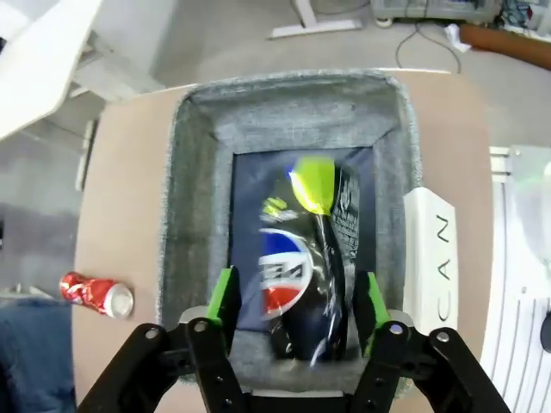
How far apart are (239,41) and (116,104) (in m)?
1.213

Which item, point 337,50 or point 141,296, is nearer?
point 141,296

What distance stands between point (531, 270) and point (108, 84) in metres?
2.040

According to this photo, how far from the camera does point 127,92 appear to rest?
5.308ft

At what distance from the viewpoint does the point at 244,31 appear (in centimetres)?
148.0

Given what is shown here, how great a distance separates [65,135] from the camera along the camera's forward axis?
1.621m

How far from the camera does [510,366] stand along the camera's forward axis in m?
0.345

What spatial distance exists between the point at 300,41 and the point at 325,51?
0.465ft

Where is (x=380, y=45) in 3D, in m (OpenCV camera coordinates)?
(0.471, -0.748, 1.216)

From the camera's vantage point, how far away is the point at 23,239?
1.888 metres

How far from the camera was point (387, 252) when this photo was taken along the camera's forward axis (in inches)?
11.67

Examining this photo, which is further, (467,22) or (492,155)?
(467,22)

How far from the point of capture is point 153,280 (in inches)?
15.47

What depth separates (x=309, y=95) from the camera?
0.985ft

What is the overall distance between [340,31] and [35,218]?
2.350 metres

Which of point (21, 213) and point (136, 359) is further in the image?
point (21, 213)

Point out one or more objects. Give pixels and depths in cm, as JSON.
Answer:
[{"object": "shared basket", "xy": [293, 112], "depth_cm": 32.4}]

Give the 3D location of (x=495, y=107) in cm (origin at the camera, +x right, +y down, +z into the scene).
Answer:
(90.2, -42.7, 100.6)
